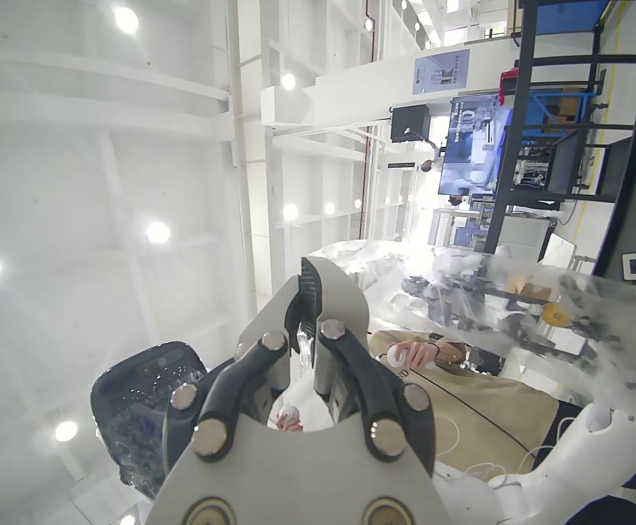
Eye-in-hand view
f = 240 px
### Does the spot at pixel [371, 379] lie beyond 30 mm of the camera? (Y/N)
Y

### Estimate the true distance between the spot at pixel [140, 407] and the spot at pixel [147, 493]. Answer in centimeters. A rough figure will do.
10 cm

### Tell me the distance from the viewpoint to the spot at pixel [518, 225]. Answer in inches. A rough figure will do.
117 in

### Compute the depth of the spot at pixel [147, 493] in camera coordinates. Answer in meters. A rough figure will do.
0.27 m

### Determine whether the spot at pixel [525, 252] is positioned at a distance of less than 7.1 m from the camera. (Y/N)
Y

